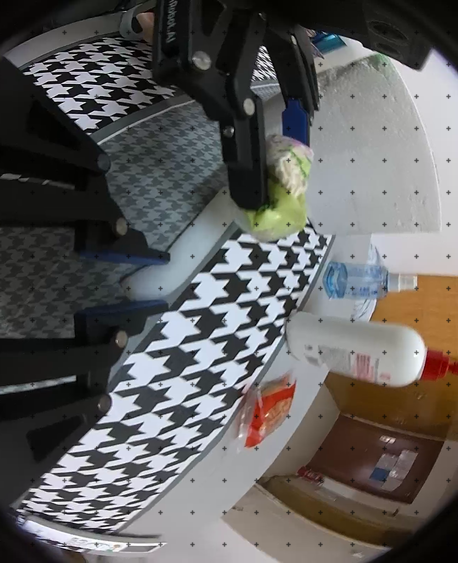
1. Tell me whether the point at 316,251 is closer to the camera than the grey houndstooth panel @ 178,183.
No
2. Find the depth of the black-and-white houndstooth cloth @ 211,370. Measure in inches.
Approximately 6.3 inches
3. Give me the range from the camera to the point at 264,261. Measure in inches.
Approximately 7.5 inches
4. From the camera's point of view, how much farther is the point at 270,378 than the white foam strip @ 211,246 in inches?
Approximately 2.0 inches
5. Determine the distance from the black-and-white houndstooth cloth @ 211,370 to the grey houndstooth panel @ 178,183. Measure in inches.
Approximately 5.5 inches
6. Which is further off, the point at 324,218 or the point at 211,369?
The point at 324,218
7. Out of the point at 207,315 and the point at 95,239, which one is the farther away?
The point at 207,315
